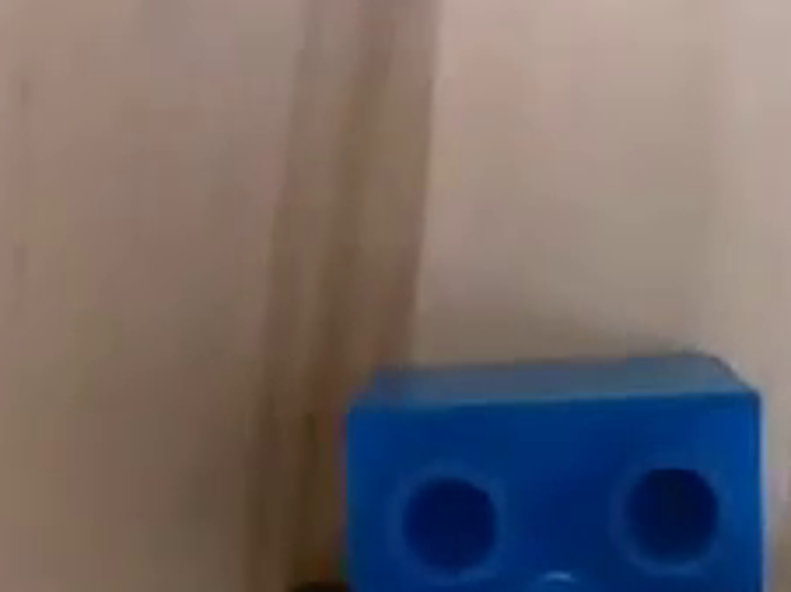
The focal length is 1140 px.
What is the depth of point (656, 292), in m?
0.10
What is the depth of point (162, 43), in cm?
9.1
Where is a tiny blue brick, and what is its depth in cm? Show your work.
Position in the image: (551, 478)
Edge pixels: (352, 581), (761, 563)
Apparent size = √((761 - 352)² + (581 - 563)²) = 409 px
Actual size ≈ 2.9 cm
Depth = focal length × actual size / apparent size = 1140 × 2.9 / 409 = 8.1 cm
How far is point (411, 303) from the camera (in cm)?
9.6
